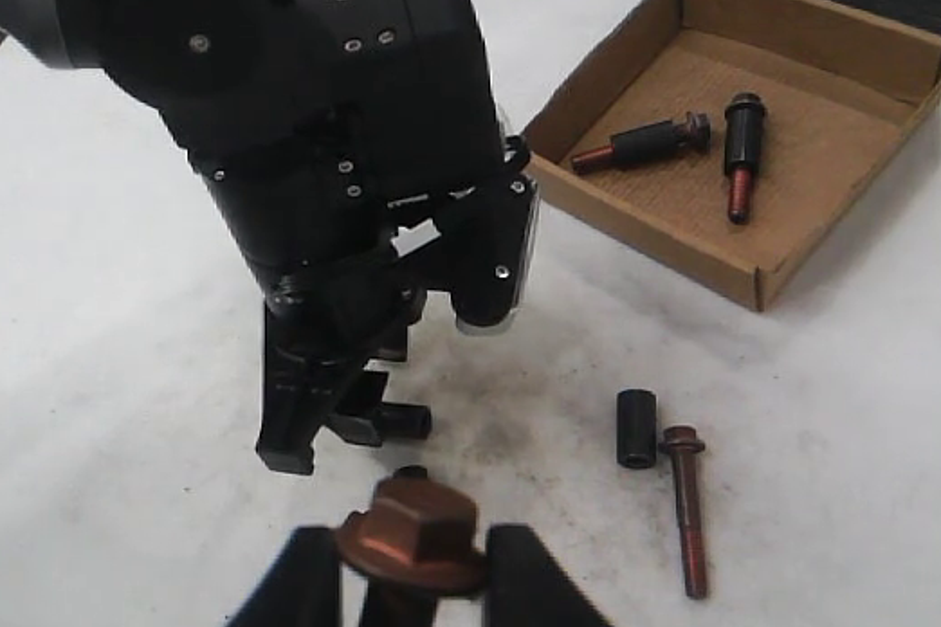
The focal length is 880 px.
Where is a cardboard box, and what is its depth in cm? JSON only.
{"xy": [848, 78], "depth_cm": 47.6}
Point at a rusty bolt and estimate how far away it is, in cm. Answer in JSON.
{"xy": [415, 537], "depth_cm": 11.0}
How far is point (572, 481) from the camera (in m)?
0.423
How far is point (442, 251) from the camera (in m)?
0.342
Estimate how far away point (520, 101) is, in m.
0.548
